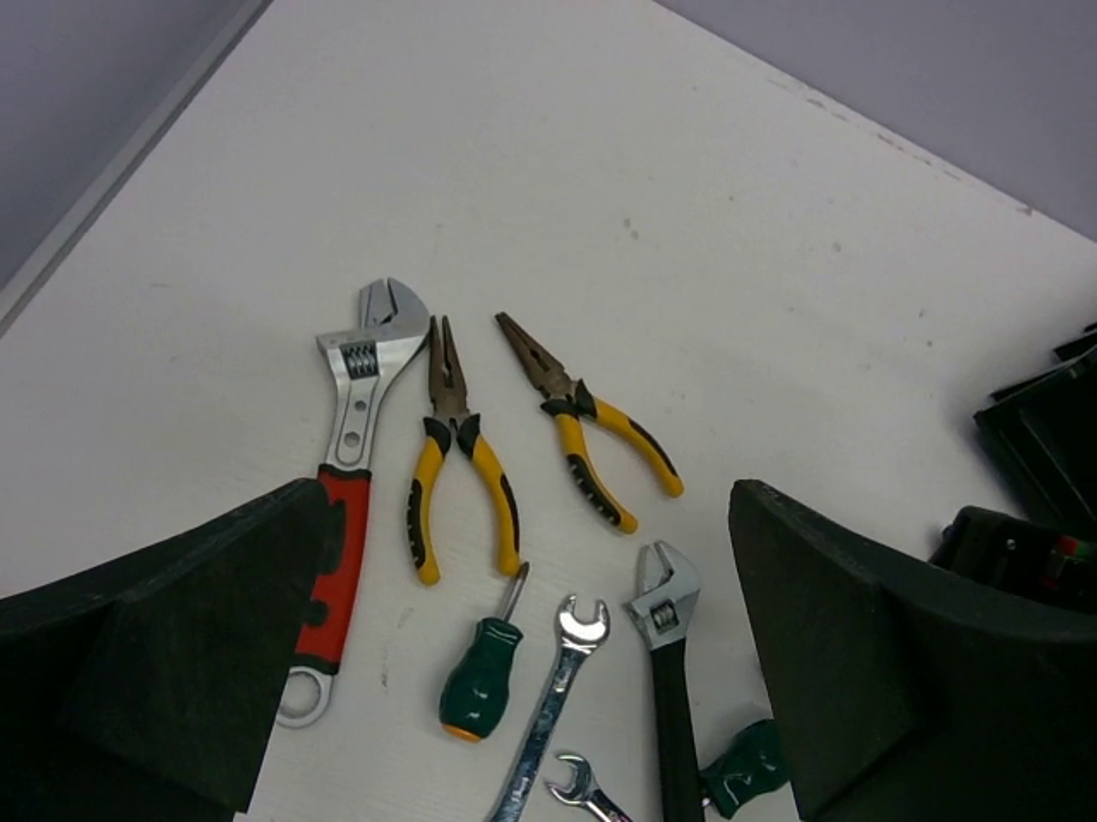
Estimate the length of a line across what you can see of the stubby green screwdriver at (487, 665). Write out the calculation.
Real size ≈ 9.8 cm
Opposite edges: (458, 737), (528, 564)
Size in pixels = √((528 - 458)² + (737 - 564)²) = 187 px
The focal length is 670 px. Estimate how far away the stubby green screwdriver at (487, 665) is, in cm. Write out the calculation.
Distance = focal length × real size / size in pixels = 670 × 9.8 / 187 = 35.1 cm
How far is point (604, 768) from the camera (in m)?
0.366
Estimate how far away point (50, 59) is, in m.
0.363
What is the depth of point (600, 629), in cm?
38.7
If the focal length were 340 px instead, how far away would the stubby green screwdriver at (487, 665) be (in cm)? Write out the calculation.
Distance = focal length × real size / size in pixels = 340 × 9.8 / 187 = 17.8 cm
